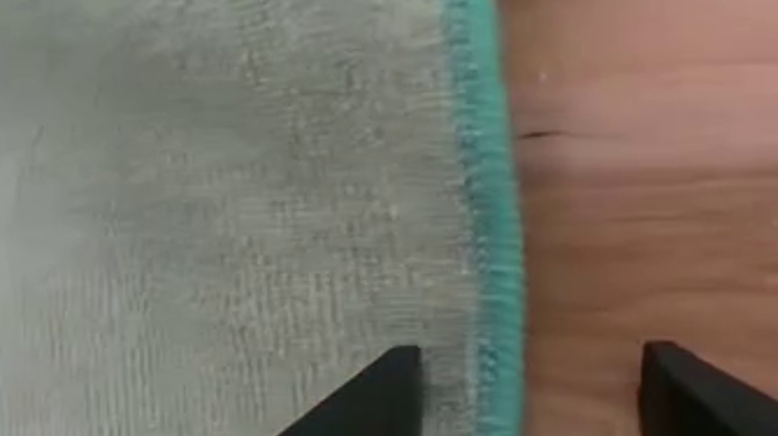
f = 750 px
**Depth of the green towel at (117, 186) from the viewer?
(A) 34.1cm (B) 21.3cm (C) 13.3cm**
C

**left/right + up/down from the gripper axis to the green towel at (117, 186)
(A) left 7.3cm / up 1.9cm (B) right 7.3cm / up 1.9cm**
A

